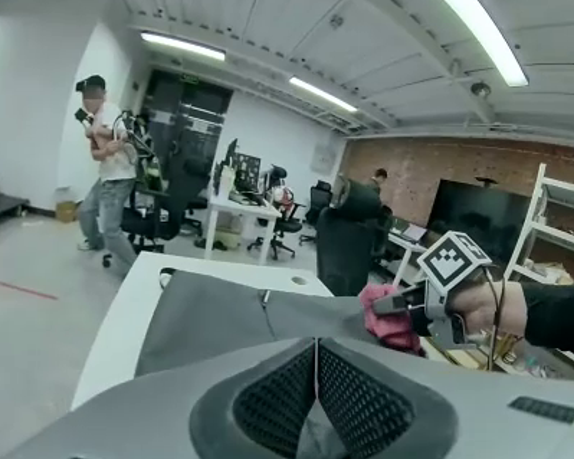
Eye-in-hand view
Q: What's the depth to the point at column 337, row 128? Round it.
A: 530 cm
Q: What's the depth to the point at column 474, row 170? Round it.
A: 243 cm
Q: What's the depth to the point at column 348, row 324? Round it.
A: 37 cm
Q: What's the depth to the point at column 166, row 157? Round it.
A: 458 cm
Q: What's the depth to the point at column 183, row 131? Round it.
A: 457 cm
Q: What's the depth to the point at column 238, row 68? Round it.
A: 360 cm
